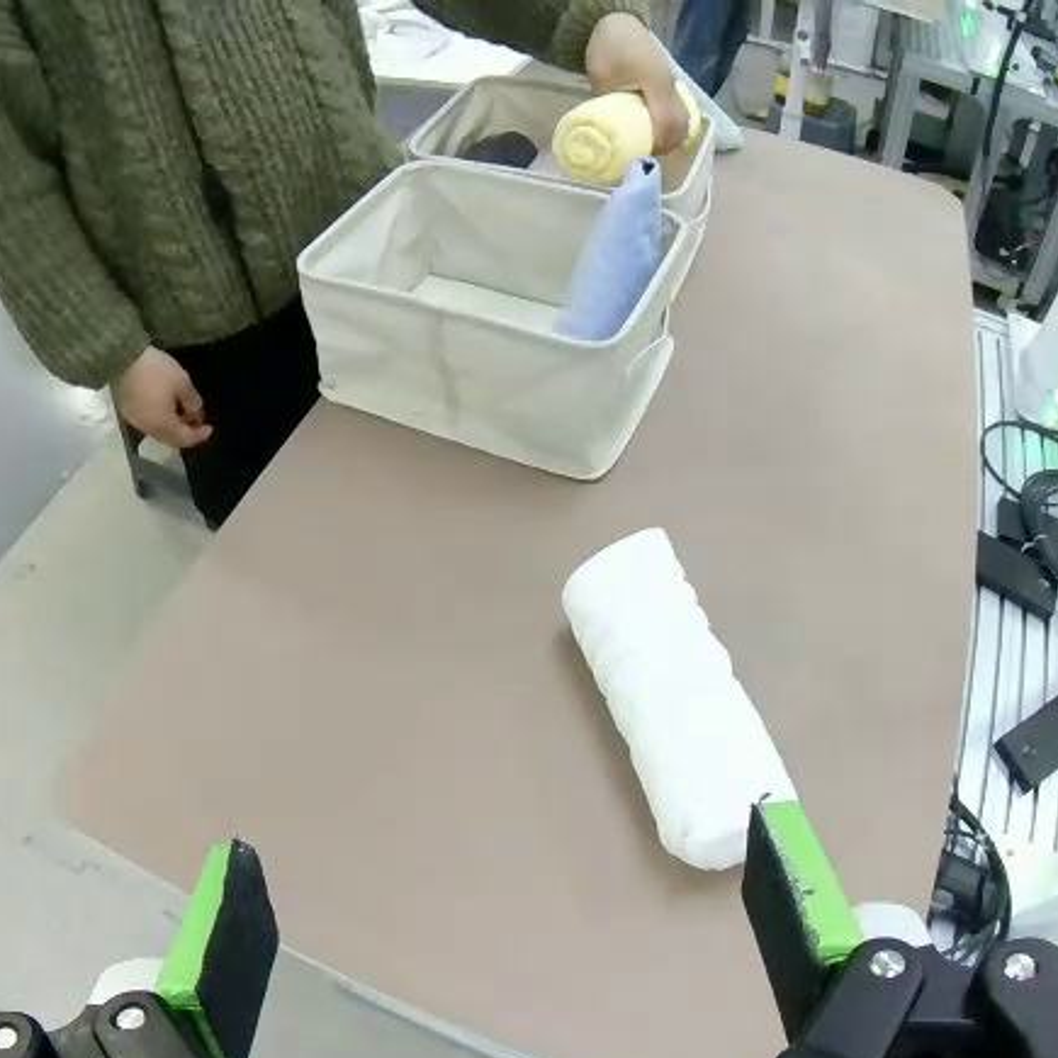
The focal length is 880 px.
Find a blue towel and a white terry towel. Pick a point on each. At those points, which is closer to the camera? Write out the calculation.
Blue towel: pixel (623, 249), depth ≈ 65.8 cm
White terry towel: pixel (704, 755), depth ≈ 49.2 cm
Depths: 49.2 < 65.8
Answer: white terry towel
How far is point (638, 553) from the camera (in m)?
0.569
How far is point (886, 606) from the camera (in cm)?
62.0
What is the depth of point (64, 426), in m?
2.136
